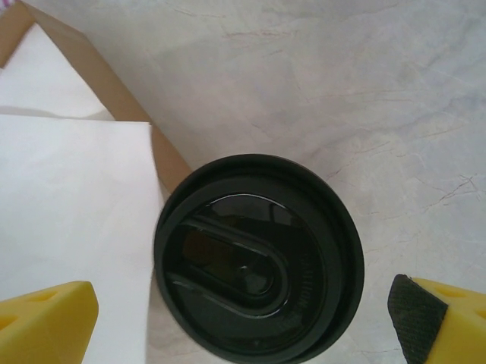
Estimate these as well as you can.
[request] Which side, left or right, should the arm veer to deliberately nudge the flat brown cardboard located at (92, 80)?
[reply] Left.
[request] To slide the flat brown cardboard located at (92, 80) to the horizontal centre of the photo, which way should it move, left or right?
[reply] Right.
